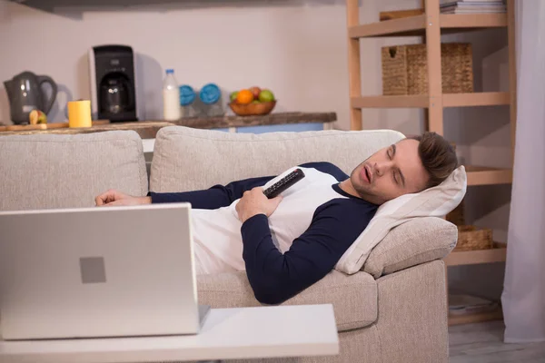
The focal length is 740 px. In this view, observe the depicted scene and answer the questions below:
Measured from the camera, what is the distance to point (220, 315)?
1.36 meters

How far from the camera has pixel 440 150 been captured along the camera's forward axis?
2074mm

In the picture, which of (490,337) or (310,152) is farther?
(490,337)

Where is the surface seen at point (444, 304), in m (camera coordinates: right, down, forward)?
(0.49, 0.35, 2.09)

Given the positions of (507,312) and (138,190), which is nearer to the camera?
(138,190)

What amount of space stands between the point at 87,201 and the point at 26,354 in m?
1.23

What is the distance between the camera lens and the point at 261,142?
2.54 meters

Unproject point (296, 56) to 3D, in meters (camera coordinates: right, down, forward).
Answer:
(0.14, -0.72, 4.29)

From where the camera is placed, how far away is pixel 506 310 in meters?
3.08

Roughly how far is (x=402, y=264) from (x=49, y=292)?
1.12 m

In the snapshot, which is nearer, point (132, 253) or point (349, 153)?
point (132, 253)

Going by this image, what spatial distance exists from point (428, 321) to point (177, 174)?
946 millimetres

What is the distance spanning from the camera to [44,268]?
1215mm

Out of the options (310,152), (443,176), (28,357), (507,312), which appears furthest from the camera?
(507,312)

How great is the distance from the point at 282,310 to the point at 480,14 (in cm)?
225

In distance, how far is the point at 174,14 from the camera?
13.8ft

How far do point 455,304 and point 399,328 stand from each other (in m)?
1.52

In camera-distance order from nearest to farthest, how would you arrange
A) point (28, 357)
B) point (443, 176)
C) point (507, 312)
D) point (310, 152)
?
1. point (28, 357)
2. point (443, 176)
3. point (310, 152)
4. point (507, 312)

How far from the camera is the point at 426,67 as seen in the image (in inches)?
131

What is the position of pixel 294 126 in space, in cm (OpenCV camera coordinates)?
(12, -29, 387)

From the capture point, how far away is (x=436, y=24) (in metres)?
3.12

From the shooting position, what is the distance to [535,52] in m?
2.92

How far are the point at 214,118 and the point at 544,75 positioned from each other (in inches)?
62.9
